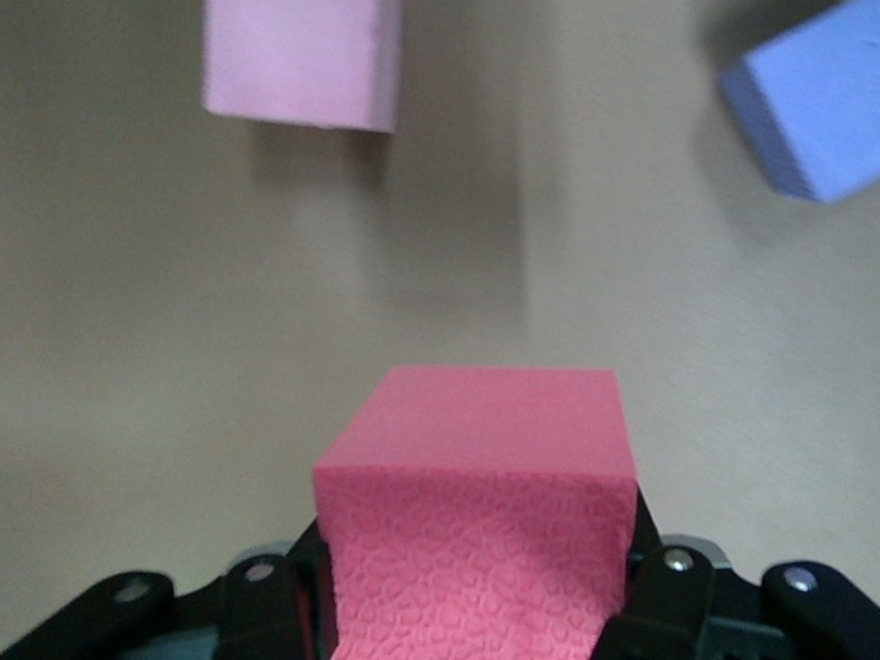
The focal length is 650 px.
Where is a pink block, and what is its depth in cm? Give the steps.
Pixel: (475, 490)
Opposite edges: (318, 513), (633, 513)
Size in pixels = 633 − 318 = 315 px
Actual size ≈ 5.6 cm
Distance from the camera = focal length × actual size ÷ size in pixels = 650 × 5.6 ÷ 315 = 11.6 cm
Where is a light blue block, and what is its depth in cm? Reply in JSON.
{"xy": [857, 91], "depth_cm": 22.1}
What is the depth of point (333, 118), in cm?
24.0
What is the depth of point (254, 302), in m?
0.314
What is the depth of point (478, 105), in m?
0.291
